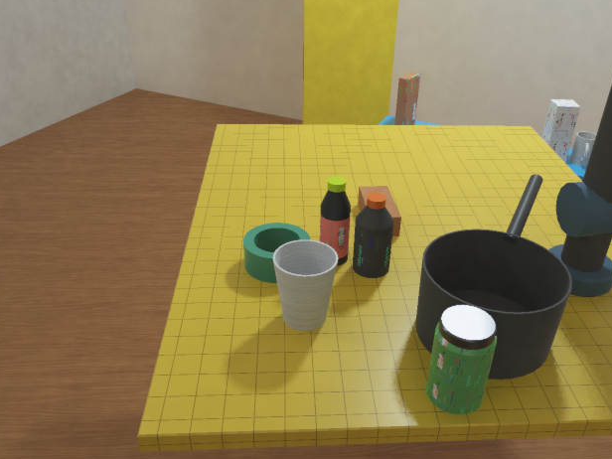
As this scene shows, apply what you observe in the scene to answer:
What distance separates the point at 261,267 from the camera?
94.7cm

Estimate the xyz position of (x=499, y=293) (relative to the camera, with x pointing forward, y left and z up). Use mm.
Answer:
(927, -307, -102)

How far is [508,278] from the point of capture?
2.975ft

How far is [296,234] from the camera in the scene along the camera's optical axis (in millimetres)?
998

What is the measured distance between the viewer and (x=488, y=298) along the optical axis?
921 millimetres

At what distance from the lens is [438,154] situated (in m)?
1.399

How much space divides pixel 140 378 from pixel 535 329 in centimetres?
158.5

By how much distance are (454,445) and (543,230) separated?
37.25 inches

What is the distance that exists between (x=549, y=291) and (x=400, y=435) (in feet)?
1.028

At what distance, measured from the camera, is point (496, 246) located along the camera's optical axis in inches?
35.14

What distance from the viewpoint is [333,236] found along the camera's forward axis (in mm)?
970

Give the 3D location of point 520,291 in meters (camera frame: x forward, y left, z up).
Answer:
(0.901, -0.331, -0.096)

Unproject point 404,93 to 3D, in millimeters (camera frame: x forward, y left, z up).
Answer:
(2098, -352, 483)

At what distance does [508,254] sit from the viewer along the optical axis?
35.05 inches

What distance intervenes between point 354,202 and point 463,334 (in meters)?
0.556

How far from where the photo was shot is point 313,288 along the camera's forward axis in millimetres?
807

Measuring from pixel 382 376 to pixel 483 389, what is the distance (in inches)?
5.30

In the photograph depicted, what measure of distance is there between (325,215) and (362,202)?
0.196 meters
